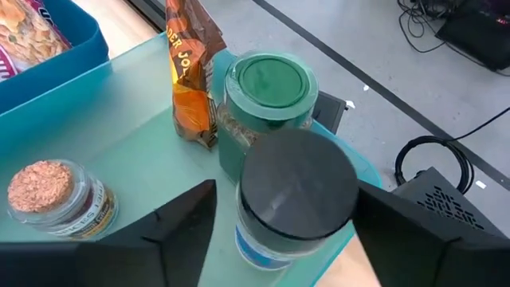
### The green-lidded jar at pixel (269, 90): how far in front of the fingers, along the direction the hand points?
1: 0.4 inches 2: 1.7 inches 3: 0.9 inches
3

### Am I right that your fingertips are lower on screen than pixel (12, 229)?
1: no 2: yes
1

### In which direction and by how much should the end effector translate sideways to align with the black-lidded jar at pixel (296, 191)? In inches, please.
Right: 0.1 inches.

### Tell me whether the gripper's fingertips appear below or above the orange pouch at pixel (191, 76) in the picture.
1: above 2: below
2

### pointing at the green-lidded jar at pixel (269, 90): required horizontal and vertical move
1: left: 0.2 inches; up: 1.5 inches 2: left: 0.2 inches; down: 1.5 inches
1

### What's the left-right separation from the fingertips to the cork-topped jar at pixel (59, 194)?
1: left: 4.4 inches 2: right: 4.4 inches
1

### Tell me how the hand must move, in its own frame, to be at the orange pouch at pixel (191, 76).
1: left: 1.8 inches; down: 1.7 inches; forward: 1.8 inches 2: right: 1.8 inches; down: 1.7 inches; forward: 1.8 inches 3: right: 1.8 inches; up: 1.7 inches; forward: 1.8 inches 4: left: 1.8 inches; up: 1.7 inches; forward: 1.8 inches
4

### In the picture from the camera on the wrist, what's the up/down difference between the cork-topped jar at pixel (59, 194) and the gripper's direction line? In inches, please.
Down: 0.5 inches.

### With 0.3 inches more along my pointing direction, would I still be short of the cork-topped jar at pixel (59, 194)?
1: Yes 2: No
1

